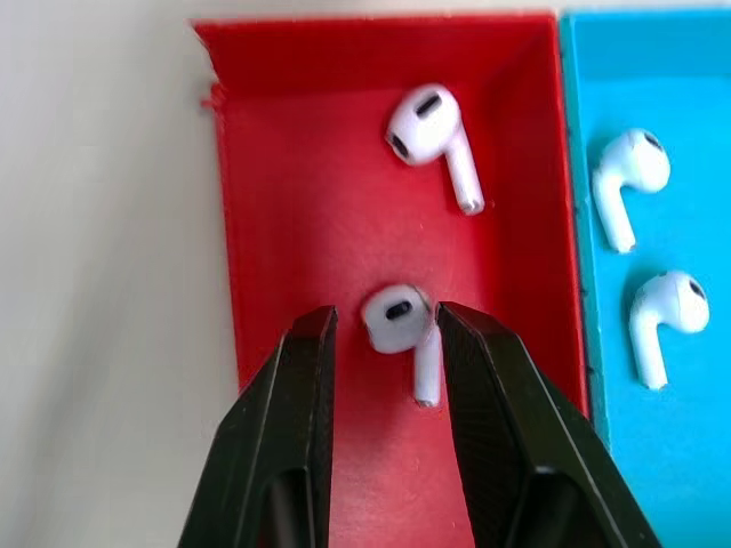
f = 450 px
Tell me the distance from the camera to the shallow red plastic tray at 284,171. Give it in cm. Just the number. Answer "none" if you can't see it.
12.2
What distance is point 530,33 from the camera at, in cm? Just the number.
10.4
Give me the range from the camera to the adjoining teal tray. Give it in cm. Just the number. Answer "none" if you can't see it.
13.8
